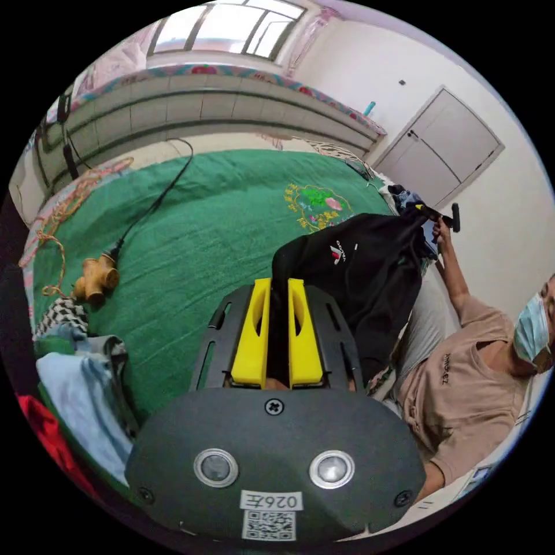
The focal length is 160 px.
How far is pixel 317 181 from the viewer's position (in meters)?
0.578

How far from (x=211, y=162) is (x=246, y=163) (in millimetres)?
117

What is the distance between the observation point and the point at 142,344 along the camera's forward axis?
0.692ft

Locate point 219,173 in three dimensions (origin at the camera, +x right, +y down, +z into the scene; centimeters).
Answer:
(-18.2, -32.9, 40.4)

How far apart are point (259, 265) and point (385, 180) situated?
52.54 inches

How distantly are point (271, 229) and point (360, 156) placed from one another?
303.4 centimetres

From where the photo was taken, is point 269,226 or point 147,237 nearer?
point 147,237

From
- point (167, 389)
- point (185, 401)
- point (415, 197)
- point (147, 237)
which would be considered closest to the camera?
point (185, 401)

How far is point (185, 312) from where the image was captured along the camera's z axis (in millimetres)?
256

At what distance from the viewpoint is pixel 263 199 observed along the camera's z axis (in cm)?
43.2

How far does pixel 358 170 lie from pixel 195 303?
1.144 m

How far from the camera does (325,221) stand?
0.481m

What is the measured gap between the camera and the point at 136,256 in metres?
0.255

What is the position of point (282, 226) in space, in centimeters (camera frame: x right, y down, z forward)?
(0.8, -15.0, 41.1)

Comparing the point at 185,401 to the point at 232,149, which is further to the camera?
the point at 232,149

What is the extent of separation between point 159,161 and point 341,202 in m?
0.683

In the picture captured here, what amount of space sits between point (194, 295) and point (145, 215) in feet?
0.816

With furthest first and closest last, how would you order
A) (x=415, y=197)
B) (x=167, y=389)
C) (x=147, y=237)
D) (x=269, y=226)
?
1. (x=415, y=197)
2. (x=269, y=226)
3. (x=147, y=237)
4. (x=167, y=389)

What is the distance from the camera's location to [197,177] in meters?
0.370

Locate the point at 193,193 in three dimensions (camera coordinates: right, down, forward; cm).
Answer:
(-23.0, -23.9, 35.6)

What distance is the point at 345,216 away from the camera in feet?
1.754

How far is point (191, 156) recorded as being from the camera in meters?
0.384

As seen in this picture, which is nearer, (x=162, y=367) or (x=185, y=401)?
(x=185, y=401)
